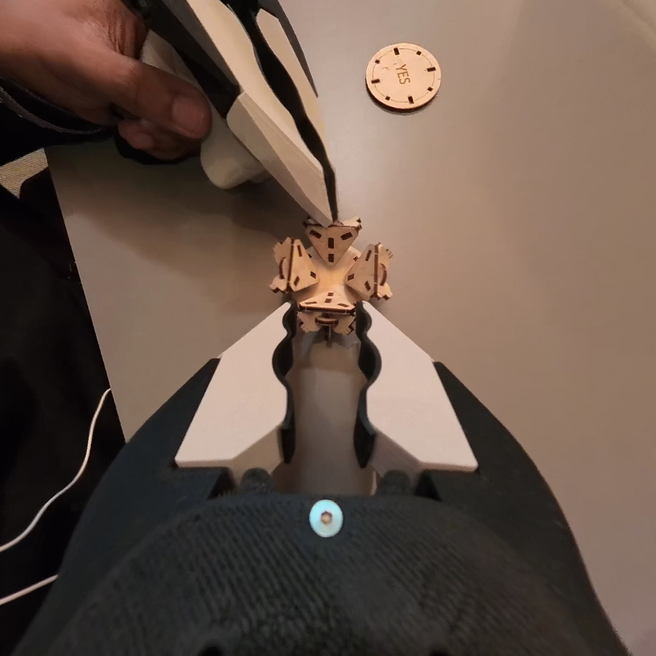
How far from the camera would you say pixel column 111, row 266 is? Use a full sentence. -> From the look of it, pixel column 111, row 266 is 0.184 m from the camera.
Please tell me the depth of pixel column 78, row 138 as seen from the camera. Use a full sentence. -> The distance between the camera and pixel column 78, row 138 comes out to 0.190 m.
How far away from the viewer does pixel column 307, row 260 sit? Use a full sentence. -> From where the picture was taken, pixel column 307, row 260 is about 0.157 m away.
